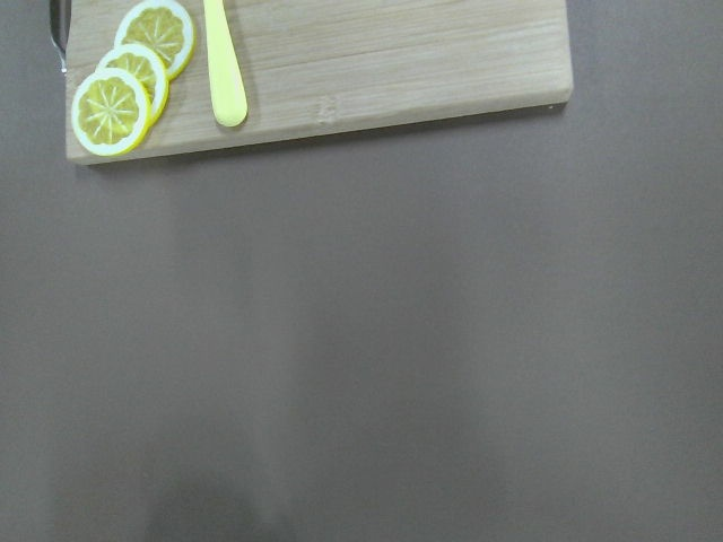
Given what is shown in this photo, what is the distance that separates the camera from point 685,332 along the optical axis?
11.39 inches

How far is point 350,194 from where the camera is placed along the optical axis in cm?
33.3

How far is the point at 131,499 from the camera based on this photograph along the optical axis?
348 millimetres

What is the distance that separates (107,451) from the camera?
1.162ft

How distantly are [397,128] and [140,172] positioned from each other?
0.18m

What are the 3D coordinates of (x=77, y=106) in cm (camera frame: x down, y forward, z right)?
(-10.9, 35.0, -19.2)

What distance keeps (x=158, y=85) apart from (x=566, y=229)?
271mm

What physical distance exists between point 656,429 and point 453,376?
0.373ft

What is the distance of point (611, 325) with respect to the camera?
0.975ft

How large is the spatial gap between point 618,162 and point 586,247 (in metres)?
0.05

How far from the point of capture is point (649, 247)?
296 millimetres

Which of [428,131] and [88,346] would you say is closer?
[428,131]

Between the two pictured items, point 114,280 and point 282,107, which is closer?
point 282,107

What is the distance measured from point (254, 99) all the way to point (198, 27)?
65 millimetres

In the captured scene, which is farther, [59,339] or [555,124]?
[59,339]

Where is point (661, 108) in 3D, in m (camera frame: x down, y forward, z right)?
(-0.092, 0.300, 0.172)

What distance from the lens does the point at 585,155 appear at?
30.7 cm

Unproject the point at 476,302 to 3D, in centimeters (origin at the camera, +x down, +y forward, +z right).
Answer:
(2.0, 31.3, 6.8)

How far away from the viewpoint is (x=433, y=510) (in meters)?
0.31

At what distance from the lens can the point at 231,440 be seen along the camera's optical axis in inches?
13.27

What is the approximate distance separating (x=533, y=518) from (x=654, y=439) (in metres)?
0.08
